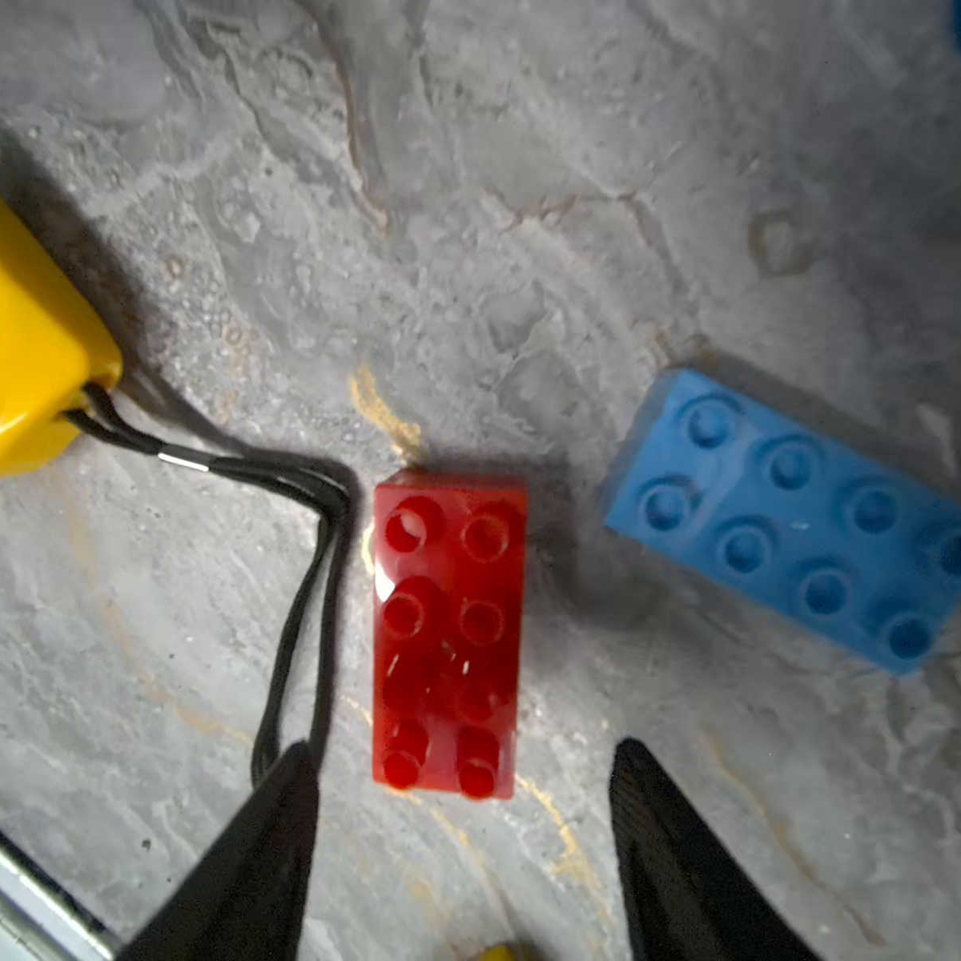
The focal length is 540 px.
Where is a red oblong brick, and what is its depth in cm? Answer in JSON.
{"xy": [447, 633], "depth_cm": 11.4}
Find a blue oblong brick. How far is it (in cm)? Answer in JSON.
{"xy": [795, 515], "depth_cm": 10.2}
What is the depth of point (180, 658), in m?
0.144
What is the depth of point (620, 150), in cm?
11.4
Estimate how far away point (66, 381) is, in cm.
11.5
